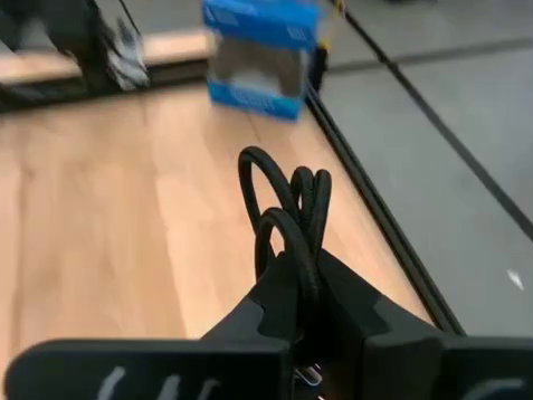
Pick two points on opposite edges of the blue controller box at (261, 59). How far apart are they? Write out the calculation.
Physical size ≈ 16.6 cm
Opposite edges: (210, 59), (310, 59)
Size in the image = 310 − 210 = 100 px
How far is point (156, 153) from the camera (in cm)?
58.8
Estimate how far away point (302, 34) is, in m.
0.50
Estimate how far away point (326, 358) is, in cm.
8.2
